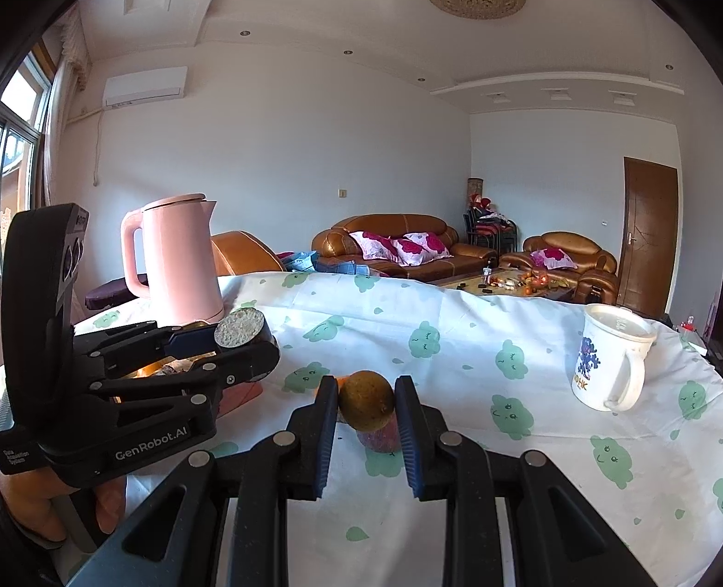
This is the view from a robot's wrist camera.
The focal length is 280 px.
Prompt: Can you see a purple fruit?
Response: yes

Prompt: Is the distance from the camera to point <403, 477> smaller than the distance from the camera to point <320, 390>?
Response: no

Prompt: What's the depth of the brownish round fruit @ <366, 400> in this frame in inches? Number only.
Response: 4.4

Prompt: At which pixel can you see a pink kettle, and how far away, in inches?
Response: <176, 260>, 15.2 in

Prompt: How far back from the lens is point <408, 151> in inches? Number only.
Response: 133.7

